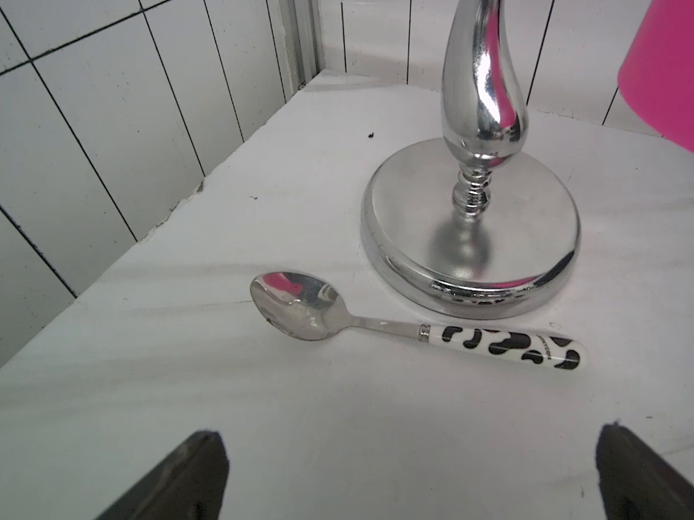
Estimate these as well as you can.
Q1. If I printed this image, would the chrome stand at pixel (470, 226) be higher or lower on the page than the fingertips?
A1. The chrome stand at pixel (470, 226) is higher in the image.

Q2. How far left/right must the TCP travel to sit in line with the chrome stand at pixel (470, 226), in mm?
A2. Looks like 51 mm right.

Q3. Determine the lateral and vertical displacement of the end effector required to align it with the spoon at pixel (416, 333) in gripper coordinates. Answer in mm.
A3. It's 12 mm right and 66 mm down in the gripper's frame.

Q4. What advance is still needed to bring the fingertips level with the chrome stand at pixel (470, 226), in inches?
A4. About 6.8 in.

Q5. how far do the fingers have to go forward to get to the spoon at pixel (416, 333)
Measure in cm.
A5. 10.9 cm more.

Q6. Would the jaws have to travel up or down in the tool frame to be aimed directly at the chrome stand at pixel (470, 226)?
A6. Go down.

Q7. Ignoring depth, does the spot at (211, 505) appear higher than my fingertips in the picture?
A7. No.

